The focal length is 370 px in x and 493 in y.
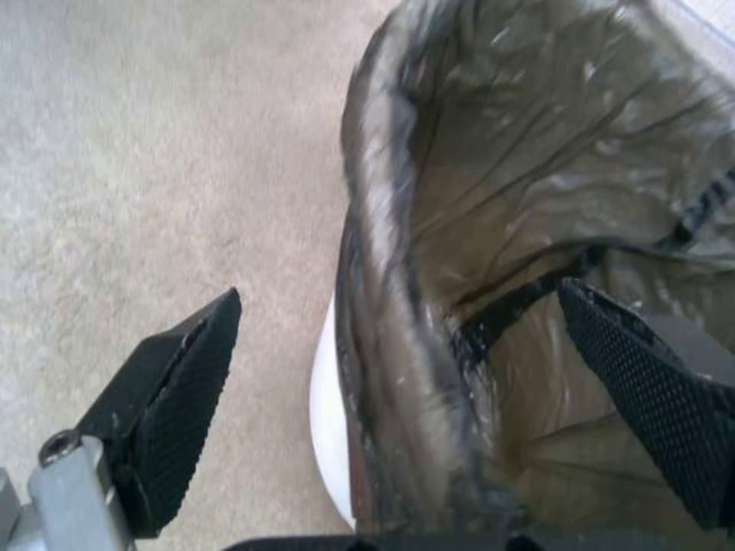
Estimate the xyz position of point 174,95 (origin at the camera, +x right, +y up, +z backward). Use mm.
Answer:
(-194, 144, -378)

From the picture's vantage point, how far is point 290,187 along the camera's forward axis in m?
0.385

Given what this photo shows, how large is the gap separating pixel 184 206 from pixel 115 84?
0.405ft

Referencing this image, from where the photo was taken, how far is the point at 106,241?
1.022 ft

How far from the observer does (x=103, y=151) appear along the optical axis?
0.337m

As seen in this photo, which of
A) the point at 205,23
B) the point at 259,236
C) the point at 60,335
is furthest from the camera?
the point at 205,23

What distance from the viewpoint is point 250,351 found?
1.033 ft

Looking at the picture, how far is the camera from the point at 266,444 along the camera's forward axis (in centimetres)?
29.5

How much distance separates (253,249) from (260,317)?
0.052 metres

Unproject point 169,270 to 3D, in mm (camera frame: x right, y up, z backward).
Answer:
(-166, 8, -318)

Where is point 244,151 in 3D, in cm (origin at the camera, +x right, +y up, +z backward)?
(-12.3, 10.1, -38.2)

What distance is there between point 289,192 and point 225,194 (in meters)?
0.062

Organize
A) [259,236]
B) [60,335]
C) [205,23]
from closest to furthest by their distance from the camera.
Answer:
1. [60,335]
2. [259,236]
3. [205,23]

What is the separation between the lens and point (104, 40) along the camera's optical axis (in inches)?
14.75

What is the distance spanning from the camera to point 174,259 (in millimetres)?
322

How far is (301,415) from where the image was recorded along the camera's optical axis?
12.26 inches

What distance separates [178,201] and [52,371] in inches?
5.43

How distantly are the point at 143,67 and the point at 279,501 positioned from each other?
34.4cm

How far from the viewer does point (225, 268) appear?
332 mm

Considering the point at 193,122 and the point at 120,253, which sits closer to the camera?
the point at 120,253

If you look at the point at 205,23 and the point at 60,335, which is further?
the point at 205,23
